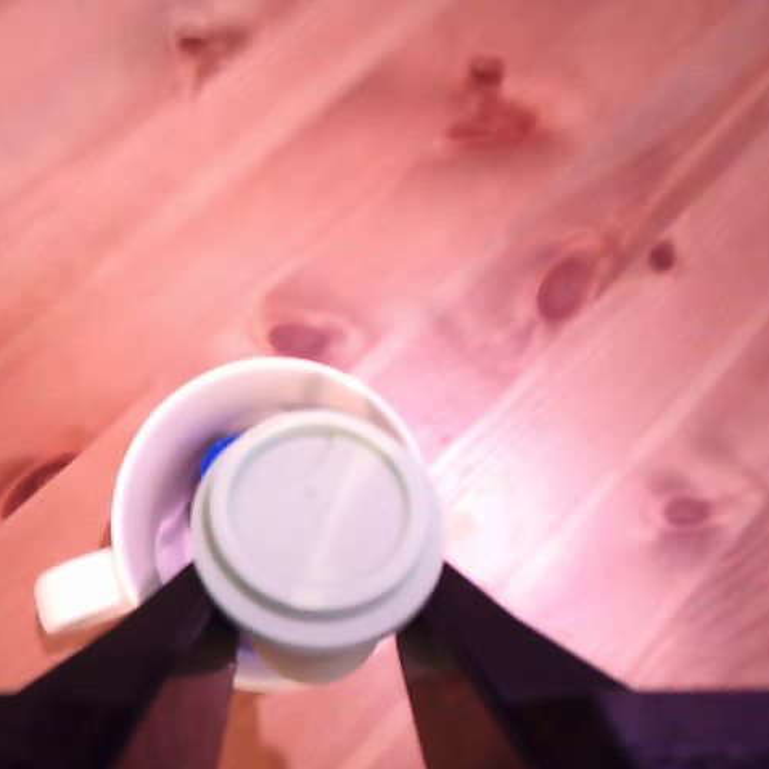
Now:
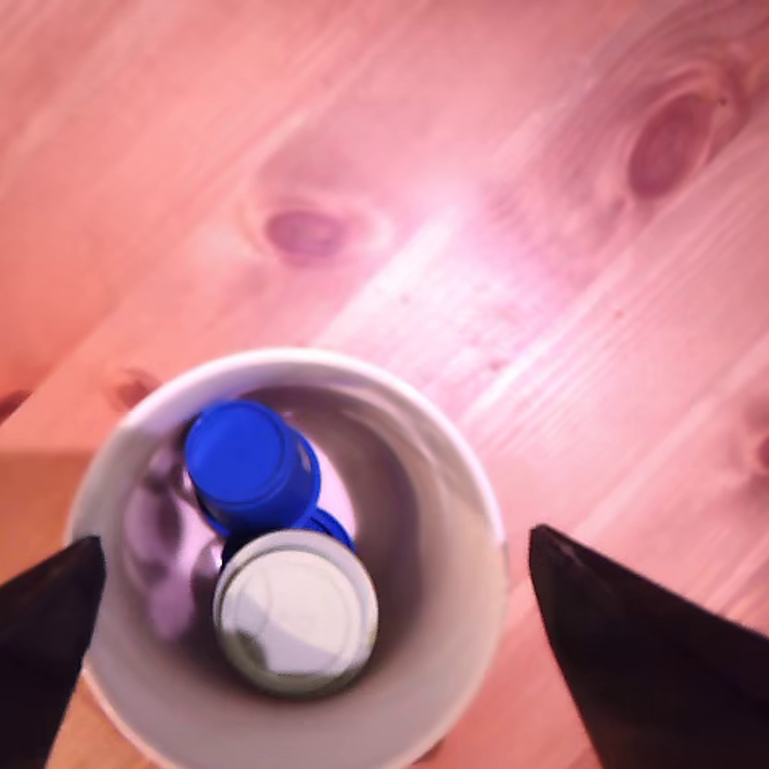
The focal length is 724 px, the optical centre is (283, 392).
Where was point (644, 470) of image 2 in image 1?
[570, 526]
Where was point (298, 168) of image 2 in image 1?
[292, 295]
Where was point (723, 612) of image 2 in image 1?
[650, 650]
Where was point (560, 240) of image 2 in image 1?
[489, 349]
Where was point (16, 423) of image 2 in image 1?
[65, 478]
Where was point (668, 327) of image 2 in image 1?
[578, 414]
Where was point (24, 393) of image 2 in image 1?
[73, 454]
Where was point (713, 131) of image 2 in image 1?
[599, 275]
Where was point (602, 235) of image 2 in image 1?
[521, 347]
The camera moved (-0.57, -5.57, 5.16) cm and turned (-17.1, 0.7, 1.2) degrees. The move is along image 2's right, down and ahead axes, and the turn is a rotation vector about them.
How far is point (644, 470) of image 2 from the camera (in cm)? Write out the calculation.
Same point in image 1: (570, 526)
Lens distortion: small
Corrected for the turn = (570, 526) rotated by (17.1, -0.7, -1.2) degrees = (558, 302)
Shift in y = 302 - 470 = -168 px
Pixels from centre = 302 - 392 = -90 px
Depth = (focal length * move down - pixels from centre * move ahead) / shift = (724 * (-5.57) - (-90) * 5.16) / (-168) = (-4032.68 - (-464.4)) / (-168) = -3568.28 / (-168) = 21.2 cm
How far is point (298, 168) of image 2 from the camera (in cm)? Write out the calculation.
Same point in image 1: (292, 295)
Lens distortion: small
Corrected for the turn = (292, 295) rotated by (17.1, -0.7, -1.2) degrees = (279, 58)
Shift in y = 58 - 168 = -110 px
Pixels from centre = 58 - 392 = -334 px
Depth = (focal length * move down - pixels from centre * move ahead) / shift = (724 * (-5.57) - (-334) * 5.16) / (-110) = (-4032.68 - (-1723.44)) / (-110) = -2309.24 / (-110) = 21.0 cm
